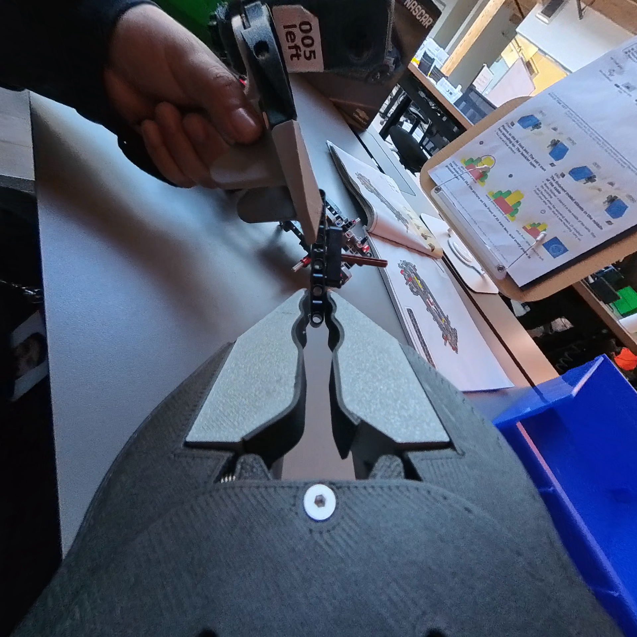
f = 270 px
- foreground pick, point column 224, row 470 vs point column 295, row 14: point column 224, row 470
- foreground pick, point column 226, row 126 vs point column 421, row 342: point column 226, row 126
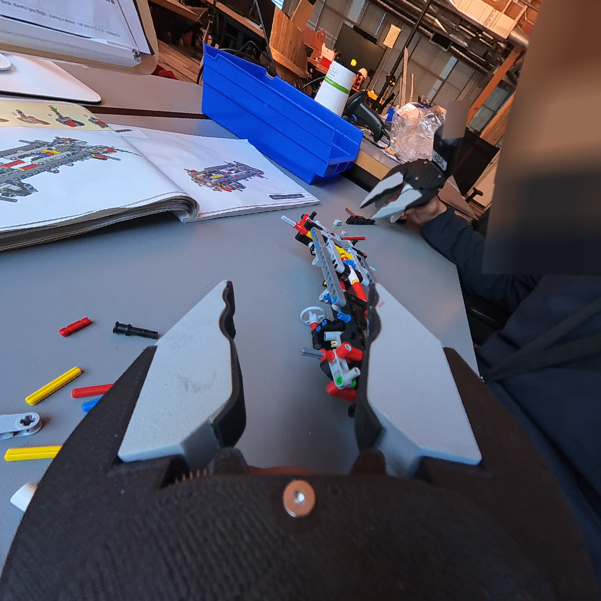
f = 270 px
- foreground pick, point column 208, row 211 vs point column 36, row 335: point column 36, row 335
- foreground pick, point column 69, row 123 vs point column 143, row 36: point column 69, row 123
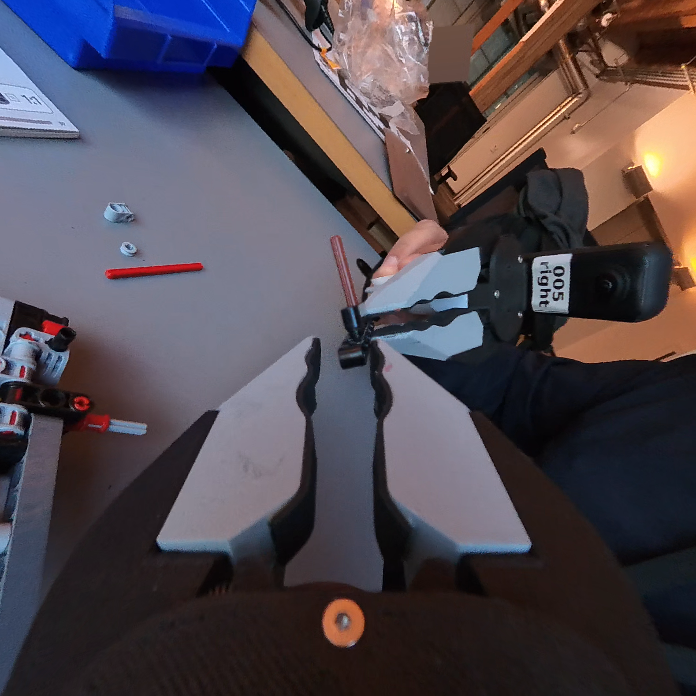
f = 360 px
- foreground pick, point column 563, row 21 vs point column 635, row 534: point column 635, row 534
- foreground pick, point column 683, row 187 vs point column 191, row 121: point column 191, row 121
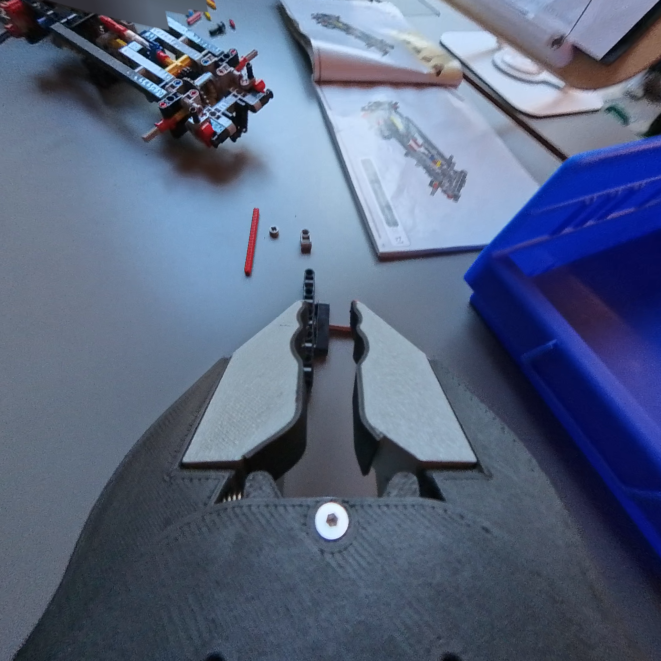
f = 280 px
- foreground pick, point column 642, row 500 vs point column 363, row 207: point column 642, row 500
- foreground pick, point column 334, row 85 vs point column 9, row 391: point column 9, row 391
